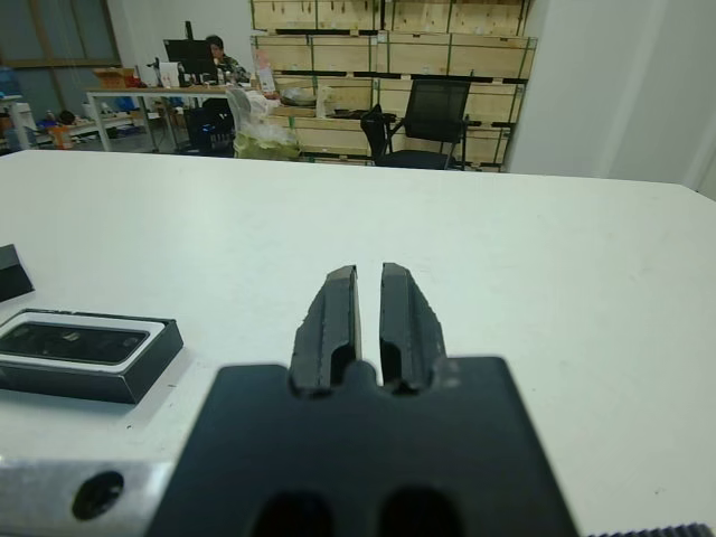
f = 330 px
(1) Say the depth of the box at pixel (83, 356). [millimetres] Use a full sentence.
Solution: The distance between the lens and the box at pixel (83, 356) is 181 mm.
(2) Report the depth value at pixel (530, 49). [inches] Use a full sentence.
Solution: Measured from the camera, pixel (530, 49) is 95.3 in away.
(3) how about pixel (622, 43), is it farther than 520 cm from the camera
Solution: No
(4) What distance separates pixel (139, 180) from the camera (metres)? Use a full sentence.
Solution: Looking through the camera, pixel (139, 180) is about 0.543 m away.
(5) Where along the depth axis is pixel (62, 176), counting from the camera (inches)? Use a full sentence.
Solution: The range from the camera to pixel (62, 176) is 21.9 in.
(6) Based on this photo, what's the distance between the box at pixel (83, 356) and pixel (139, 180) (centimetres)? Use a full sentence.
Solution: Measured point to point, the box at pixel (83, 356) and pixel (139, 180) are 47.5 cm apart.
